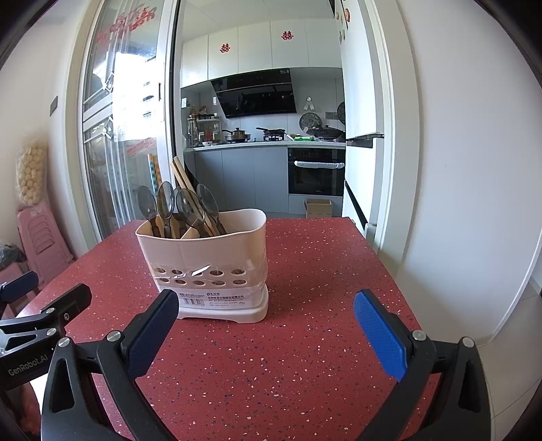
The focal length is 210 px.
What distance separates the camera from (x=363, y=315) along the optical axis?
0.290ft

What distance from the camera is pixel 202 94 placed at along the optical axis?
223.6cm

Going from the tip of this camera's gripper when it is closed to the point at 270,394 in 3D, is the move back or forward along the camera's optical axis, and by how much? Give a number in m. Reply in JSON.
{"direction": "forward", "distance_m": 0.033}

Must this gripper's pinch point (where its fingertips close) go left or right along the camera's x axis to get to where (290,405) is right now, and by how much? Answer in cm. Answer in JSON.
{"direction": "right", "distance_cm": 2.3}

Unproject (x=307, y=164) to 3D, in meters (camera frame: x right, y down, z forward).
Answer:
(0.379, -0.613, 1.807)

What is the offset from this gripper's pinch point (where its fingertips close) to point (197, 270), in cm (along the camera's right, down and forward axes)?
(-7.7, 0.7, 9.5)

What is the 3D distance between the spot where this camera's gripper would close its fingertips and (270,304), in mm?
176

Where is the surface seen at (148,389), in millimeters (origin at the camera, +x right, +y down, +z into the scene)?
(-128, 173, 152)

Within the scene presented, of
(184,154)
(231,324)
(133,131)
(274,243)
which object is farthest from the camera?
(184,154)

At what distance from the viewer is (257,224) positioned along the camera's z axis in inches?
10.27

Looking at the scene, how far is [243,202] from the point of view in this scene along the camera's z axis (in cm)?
218.4

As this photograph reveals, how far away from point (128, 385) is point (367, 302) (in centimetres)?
10.2

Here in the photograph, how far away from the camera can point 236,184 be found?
2119mm

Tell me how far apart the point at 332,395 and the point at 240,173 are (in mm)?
2076

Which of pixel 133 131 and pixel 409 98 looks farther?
pixel 133 131

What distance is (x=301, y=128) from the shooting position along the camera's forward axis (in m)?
2.159

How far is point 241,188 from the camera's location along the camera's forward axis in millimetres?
2123

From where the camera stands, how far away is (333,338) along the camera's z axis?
22.5 centimetres

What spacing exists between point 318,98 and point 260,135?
814mm

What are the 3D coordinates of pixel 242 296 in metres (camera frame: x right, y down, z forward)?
(-0.028, 0.079, 0.244)

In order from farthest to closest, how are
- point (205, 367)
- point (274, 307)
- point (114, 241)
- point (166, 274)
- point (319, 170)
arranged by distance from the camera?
1. point (319, 170)
2. point (114, 241)
3. point (274, 307)
4. point (166, 274)
5. point (205, 367)

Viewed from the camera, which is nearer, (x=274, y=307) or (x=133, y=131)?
(x=274, y=307)

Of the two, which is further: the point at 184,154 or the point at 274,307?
the point at 184,154

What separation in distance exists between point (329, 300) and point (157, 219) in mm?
276

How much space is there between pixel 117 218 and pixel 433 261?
4.025ft

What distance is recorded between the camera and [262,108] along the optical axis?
213.9 centimetres

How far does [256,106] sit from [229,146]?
0.683m
